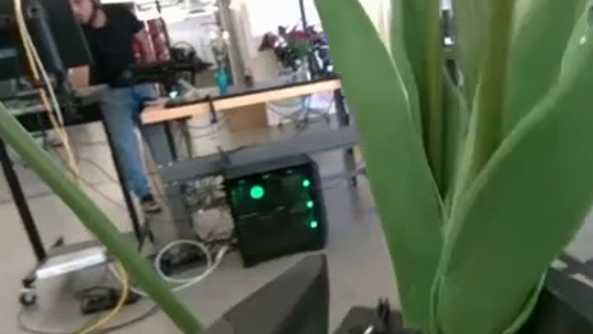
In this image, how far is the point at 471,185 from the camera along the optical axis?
0.280 feet

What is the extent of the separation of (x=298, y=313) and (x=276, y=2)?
12.213ft

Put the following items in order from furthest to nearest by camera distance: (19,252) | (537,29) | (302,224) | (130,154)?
(19,252) → (130,154) → (302,224) → (537,29)

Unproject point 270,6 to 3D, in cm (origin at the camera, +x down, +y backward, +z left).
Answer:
(-112.5, -360.3, 16.7)

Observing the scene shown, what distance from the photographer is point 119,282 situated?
8.756 ft

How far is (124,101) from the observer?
288.7cm

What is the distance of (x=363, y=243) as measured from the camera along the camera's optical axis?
2.615m

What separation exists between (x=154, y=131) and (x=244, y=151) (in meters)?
0.494

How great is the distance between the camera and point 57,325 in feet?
8.104

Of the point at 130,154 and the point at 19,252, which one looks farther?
the point at 19,252

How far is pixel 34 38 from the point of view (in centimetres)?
247.5

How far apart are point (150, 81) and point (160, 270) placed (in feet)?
3.393

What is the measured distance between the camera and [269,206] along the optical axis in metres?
2.599

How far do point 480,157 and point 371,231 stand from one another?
2712 mm

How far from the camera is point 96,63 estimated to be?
9.447 ft

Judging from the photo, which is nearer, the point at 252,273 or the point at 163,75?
the point at 252,273

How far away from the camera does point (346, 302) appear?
2098 millimetres

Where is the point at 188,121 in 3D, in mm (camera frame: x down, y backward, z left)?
(-251, -2894, 589)

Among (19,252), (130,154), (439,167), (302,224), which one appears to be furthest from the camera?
(19,252)

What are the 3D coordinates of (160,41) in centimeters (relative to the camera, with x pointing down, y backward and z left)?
(-77.9, -329.1, 83.1)

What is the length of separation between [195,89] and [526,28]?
9.542 ft

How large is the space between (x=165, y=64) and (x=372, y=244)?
1514 mm

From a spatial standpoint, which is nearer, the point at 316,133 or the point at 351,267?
the point at 351,267
